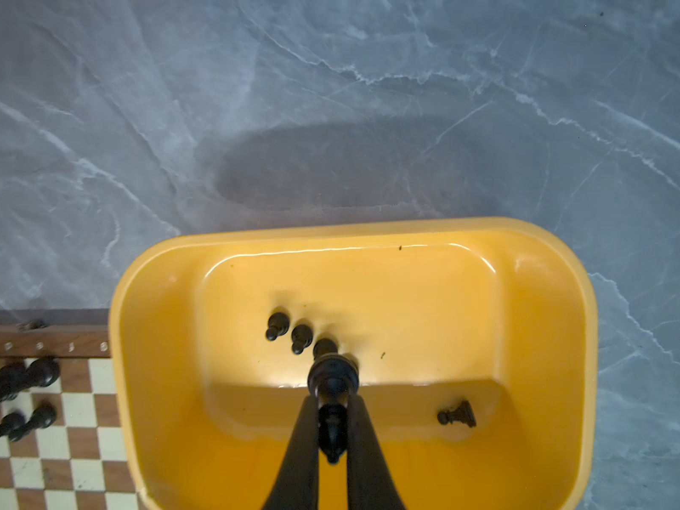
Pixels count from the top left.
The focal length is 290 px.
the point at (210, 398) distance to camera - 21.7 centimetres.
range to the point at (467, 450) - 20.2 centimetres.
sensor-to-point at (324, 175) distance - 19.8 centimetres.
the point at (644, 376) depth estimate - 20.8 centimetres.
distance from camera to the point at (385, 396) - 21.5 centimetres.
the point at (35, 203) depth value - 21.0 centimetres.
depth to the point at (192, 128) - 19.7 centimetres.
